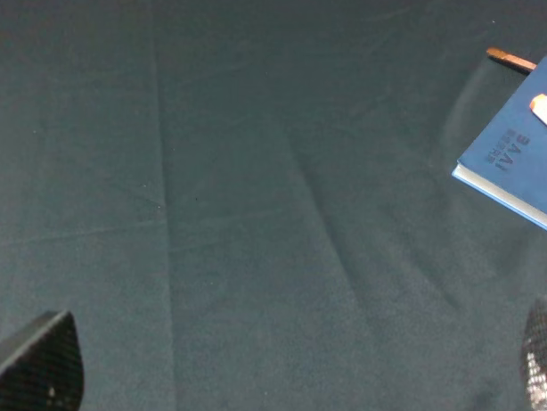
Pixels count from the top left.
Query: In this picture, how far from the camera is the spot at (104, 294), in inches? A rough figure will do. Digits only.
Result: 15
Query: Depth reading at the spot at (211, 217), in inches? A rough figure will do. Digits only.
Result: 17
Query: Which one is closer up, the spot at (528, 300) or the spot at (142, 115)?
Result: spot at (528, 300)
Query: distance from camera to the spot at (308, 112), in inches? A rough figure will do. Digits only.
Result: 19
